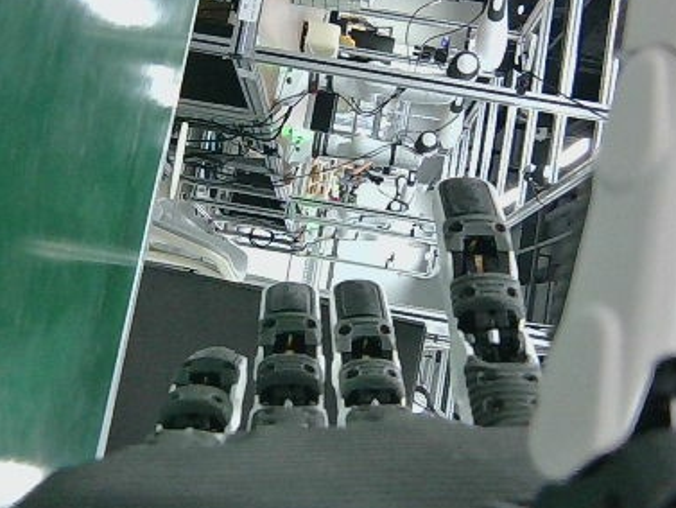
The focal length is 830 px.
From the camera, how far is the point at 657,383?
=> 147 millimeters
The point at 467,228: less than 400 millimeters from camera?
=> yes
camera to the point at 171,474 distance pls
=> 117 millimeters
